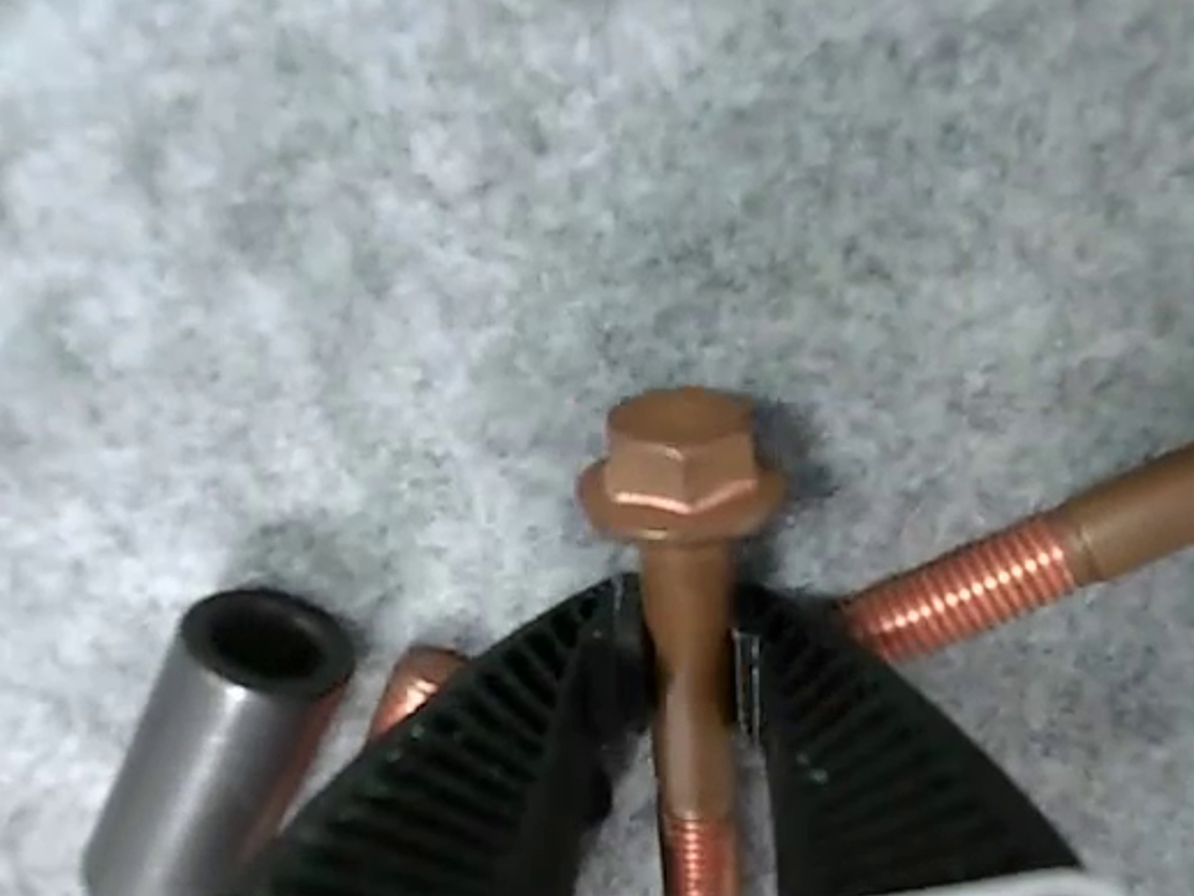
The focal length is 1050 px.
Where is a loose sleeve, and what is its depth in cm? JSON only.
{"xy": [220, 739], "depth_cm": 10.6}
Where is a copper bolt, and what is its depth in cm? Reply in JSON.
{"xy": [686, 700], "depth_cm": 10.9}
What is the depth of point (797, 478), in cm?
11.1
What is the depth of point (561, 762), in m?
0.100
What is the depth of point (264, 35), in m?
0.093
